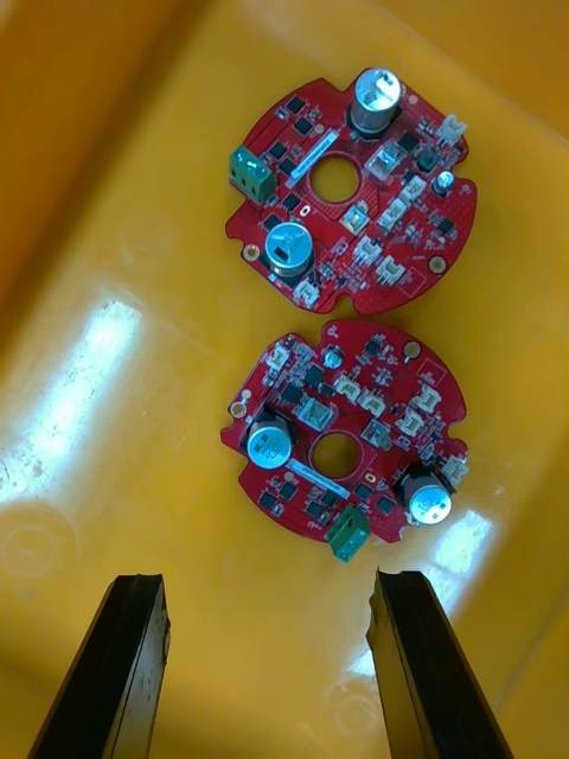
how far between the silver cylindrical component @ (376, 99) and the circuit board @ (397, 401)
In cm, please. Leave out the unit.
10.7

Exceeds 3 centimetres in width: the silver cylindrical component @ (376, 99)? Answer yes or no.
No.

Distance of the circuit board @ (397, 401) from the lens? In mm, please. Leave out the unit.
176

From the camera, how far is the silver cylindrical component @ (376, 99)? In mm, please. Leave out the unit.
158

